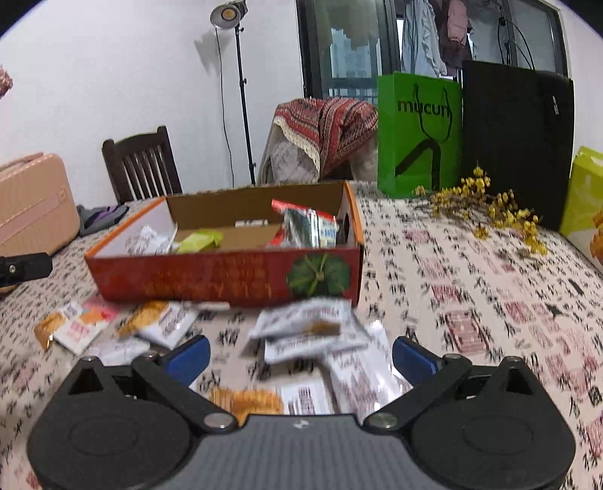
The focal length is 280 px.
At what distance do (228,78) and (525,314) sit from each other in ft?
6.31

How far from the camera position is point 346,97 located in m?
1.79

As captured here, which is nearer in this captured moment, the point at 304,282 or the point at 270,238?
the point at 304,282

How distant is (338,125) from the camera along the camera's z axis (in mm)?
1013

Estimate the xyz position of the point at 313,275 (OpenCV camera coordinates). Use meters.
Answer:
(0.010, 0.003, 0.255)

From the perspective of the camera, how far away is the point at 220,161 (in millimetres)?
1769

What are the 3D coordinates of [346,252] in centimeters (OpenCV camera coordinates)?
(3.8, -1.7, 23.9)

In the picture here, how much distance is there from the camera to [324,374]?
21.1 centimetres

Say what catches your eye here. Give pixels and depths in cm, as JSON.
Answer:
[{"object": "red packet", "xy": [309, 227], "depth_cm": 31.9}, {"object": "chair", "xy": [143, 166], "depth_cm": 96.8}, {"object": "black bag", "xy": [520, 144], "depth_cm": 37.9}, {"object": "green packet", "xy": [199, 240], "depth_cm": 38.8}, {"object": "green bag", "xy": [418, 132], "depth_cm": 47.8}]

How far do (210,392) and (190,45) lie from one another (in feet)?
6.03

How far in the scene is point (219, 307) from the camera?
0.943 feet

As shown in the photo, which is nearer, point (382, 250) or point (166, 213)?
point (382, 250)

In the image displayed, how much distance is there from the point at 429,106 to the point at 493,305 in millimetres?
417

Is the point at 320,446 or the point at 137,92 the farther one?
the point at 137,92

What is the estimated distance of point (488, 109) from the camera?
0.40 m

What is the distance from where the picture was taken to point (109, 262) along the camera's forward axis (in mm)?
267

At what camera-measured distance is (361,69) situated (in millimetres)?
1632

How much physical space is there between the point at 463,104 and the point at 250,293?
55.8 centimetres
